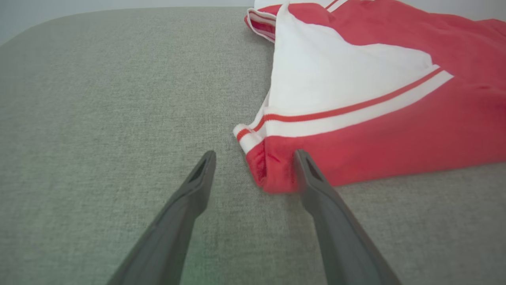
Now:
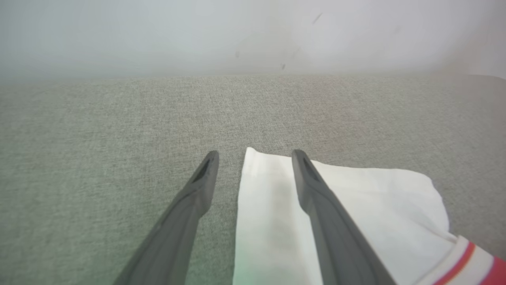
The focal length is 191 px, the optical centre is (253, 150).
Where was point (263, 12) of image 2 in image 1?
out of view
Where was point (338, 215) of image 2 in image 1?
on the gripper
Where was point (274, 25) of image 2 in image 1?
out of view
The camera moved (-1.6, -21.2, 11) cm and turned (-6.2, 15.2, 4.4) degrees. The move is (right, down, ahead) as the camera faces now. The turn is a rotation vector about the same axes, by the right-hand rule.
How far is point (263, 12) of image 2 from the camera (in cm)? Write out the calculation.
Match in image 1: out of view, so can't triangulate
Depth ~ 26.3 cm
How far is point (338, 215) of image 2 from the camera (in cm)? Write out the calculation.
Match in image 1: it moves with the camera, so can't triangulate
Depth ~ 6.7 cm
